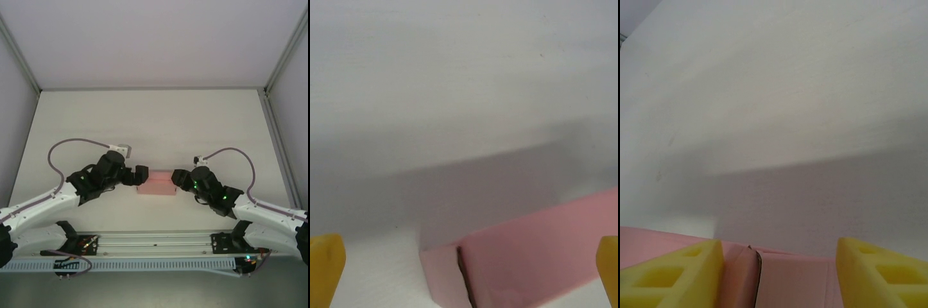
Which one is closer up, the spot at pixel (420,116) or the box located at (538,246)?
The box located at (538,246).

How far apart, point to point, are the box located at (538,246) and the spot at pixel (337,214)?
151 mm.

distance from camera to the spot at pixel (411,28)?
271 mm.

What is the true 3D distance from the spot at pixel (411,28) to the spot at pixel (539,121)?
177 mm.

